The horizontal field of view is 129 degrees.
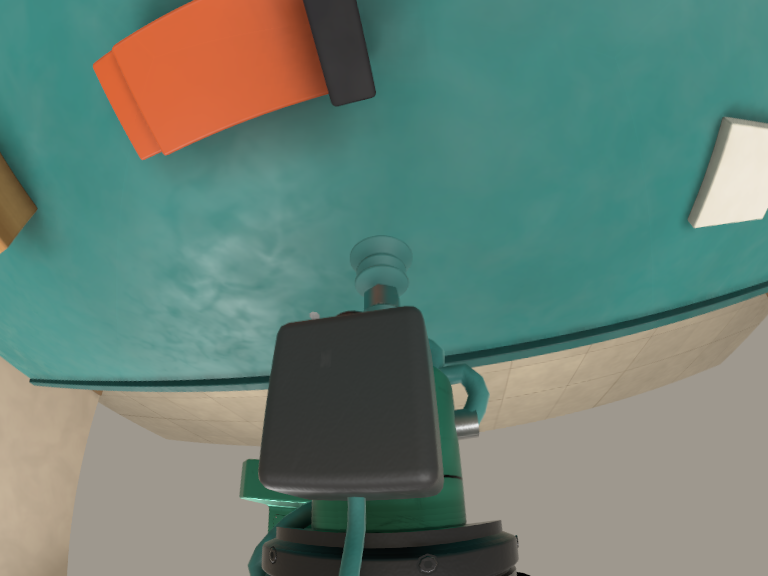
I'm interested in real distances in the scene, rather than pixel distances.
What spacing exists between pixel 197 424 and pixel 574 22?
13.689 feet

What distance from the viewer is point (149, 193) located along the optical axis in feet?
0.603

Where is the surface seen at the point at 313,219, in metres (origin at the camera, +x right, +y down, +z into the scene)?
(-0.045, -0.044, 0.211)

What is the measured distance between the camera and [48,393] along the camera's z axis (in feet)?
6.021

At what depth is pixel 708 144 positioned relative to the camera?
0.497 feet

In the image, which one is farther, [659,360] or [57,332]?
[659,360]

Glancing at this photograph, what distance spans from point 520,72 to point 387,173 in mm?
93

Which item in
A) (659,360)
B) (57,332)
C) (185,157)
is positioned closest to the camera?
(185,157)

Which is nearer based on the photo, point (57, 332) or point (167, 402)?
point (57, 332)

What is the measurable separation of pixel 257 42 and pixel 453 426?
0.464ft

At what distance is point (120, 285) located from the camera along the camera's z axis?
25.2 cm

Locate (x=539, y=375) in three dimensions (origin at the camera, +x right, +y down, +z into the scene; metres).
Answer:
(1.175, 0.661, 2.341)

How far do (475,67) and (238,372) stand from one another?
38.8 cm

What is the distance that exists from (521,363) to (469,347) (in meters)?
2.052

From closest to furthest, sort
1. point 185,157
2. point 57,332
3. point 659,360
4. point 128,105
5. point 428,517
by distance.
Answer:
point 428,517, point 128,105, point 185,157, point 57,332, point 659,360

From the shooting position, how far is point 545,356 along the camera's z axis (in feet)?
6.900

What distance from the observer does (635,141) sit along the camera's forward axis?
0.161 metres

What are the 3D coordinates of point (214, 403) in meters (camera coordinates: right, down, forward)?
(-1.506, 1.026, 2.660)

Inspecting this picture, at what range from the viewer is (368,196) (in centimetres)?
20.0

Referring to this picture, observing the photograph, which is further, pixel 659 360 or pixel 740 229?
pixel 659 360

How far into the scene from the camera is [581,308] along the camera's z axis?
0.297 meters

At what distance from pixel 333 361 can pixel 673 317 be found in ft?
1.424

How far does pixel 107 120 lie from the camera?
13.9cm
